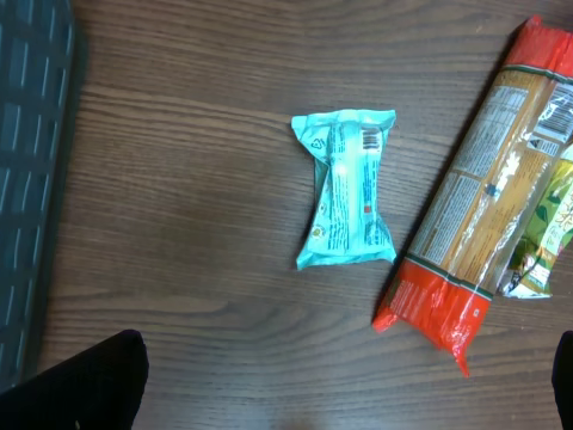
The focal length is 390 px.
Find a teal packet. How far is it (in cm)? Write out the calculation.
Pixel: (344, 135)
Edges: (343, 110), (348, 263)
Size in the image = sqrt((348 - 343)^2 + (263 - 110)^2) = 153 px
True size ≈ 12.4 cm
Depth = focal length * true size / size in the image = 390 * 12.4 / 153 = 31.6 cm
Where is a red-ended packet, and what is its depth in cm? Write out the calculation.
Pixel: (494, 180)
Edges: (426, 336), (565, 31)
Size in the image = sqrt((565 - 426)^2 + (336 - 31)^2) = 335 px
True size ≈ 26.7 cm
Depth = focal length * true size / size in the image = 390 * 26.7 / 335 = 31.1 cm
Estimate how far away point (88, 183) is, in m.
0.311
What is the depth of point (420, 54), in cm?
34.2
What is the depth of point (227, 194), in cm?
32.4
